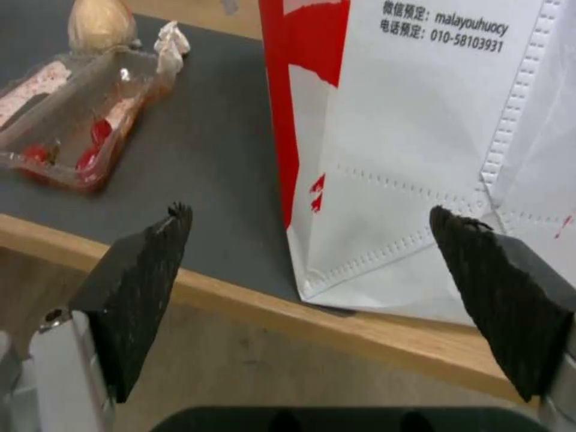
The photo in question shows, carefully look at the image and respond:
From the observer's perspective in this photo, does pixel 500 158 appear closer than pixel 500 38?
No

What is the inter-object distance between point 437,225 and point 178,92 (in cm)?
38.8

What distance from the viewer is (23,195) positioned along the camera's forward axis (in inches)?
11.07

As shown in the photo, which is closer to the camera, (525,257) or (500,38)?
(525,257)

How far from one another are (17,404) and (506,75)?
20.1 centimetres

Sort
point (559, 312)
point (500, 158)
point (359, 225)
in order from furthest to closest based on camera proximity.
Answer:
point (359, 225), point (500, 158), point (559, 312)

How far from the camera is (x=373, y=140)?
169 millimetres

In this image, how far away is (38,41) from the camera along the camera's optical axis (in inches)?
17.68

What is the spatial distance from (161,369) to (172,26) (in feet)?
2.623

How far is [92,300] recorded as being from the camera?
0.242 ft

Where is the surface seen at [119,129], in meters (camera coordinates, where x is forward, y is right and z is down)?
(0.303, -0.177, -0.068)

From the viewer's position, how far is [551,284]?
7.8cm

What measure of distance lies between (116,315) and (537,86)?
19.2cm

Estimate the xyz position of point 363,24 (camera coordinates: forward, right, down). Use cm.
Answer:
(14.4, 3.6, -7.1)

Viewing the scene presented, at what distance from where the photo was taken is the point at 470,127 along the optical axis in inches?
6.17

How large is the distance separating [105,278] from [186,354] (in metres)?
0.978

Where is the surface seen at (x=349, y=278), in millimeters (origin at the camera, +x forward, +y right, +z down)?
(220, 45, 35)

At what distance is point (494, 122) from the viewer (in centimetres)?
15.4

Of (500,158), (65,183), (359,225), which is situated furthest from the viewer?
(65,183)

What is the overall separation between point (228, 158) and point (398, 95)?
22.7 cm

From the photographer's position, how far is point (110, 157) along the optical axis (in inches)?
11.29

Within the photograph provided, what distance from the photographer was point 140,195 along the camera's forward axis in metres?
0.296

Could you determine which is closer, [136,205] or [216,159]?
[136,205]
